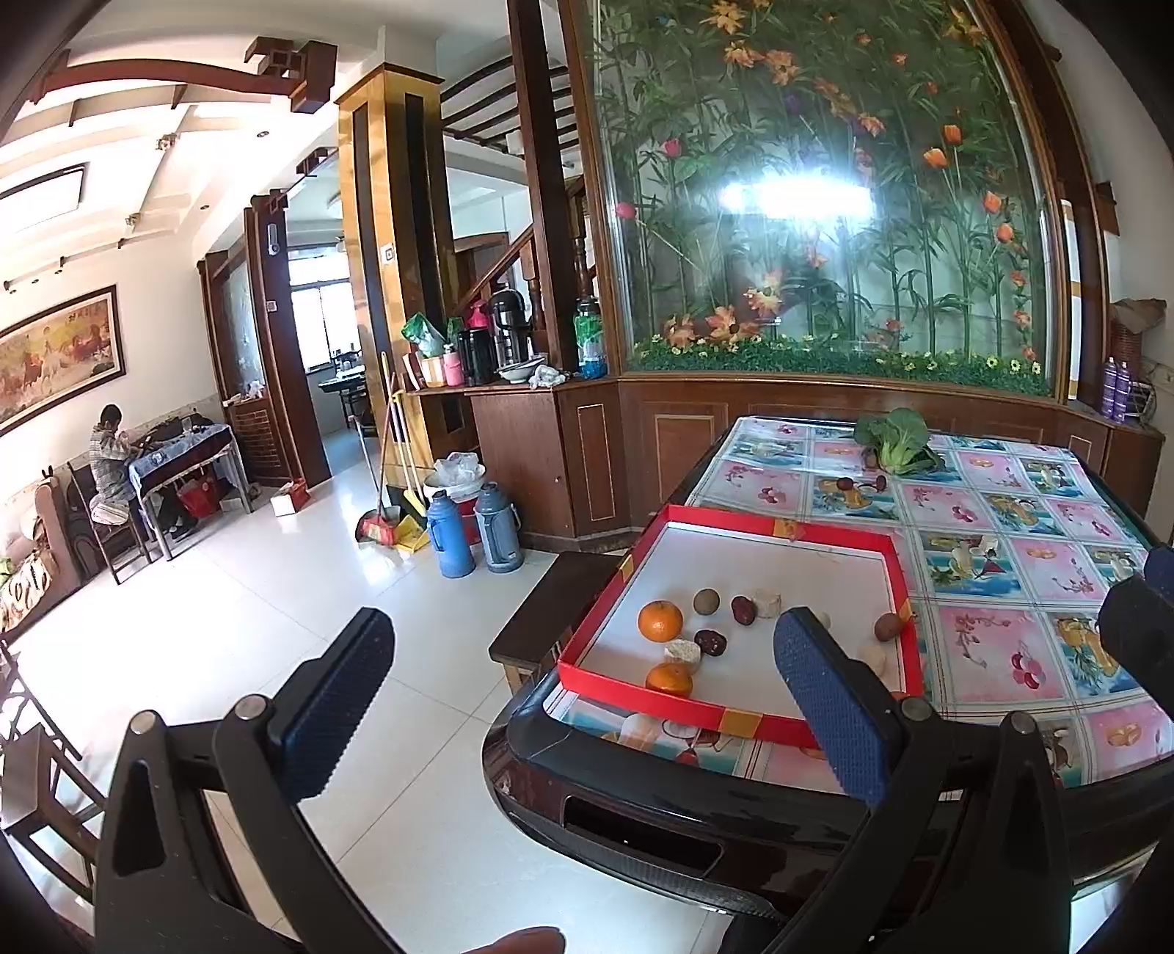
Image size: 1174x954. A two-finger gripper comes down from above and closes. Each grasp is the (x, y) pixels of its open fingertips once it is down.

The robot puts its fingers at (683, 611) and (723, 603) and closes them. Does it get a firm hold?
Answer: Yes

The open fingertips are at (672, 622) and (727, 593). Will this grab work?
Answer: Yes

